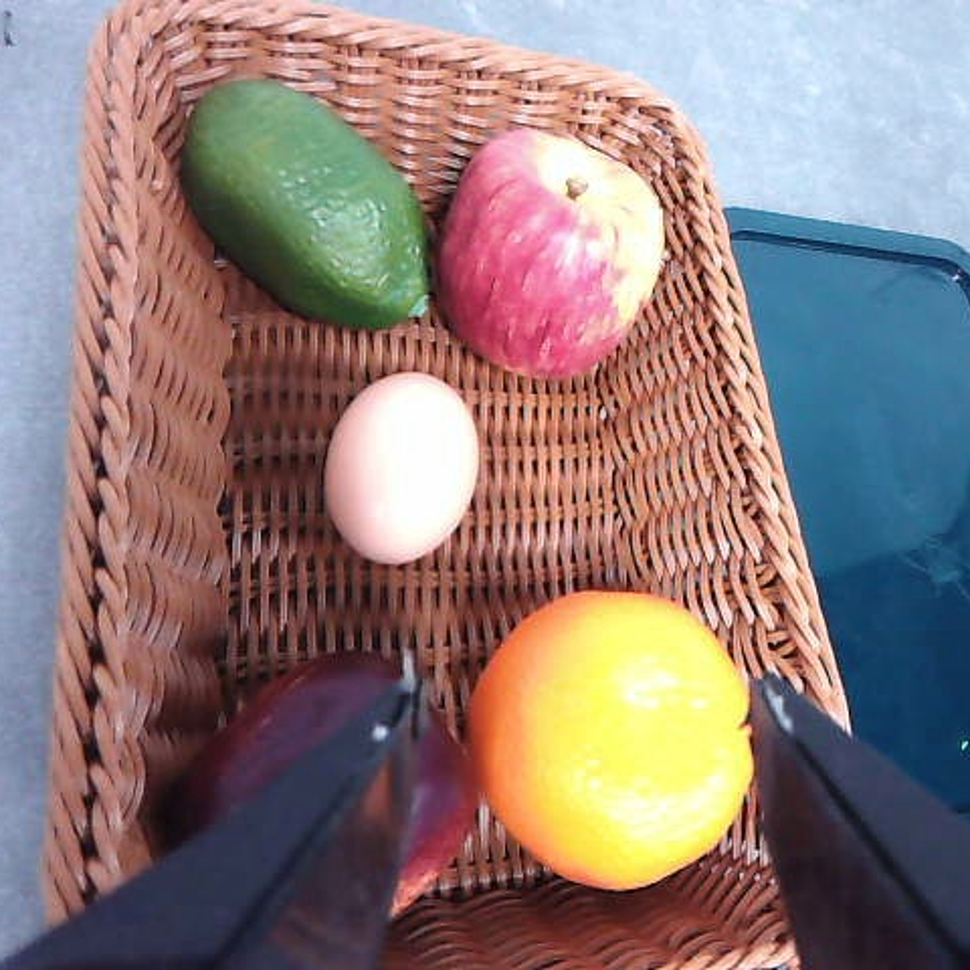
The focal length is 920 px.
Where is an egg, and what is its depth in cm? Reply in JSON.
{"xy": [403, 465], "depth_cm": 25.5}
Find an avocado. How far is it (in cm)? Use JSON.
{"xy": [304, 199], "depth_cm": 26.3}
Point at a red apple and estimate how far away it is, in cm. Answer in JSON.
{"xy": [546, 251], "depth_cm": 27.0}
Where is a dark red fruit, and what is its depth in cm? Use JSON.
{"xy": [283, 728], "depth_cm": 20.3}
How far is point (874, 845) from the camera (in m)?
0.084
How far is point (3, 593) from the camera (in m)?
0.251
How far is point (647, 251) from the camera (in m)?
0.287
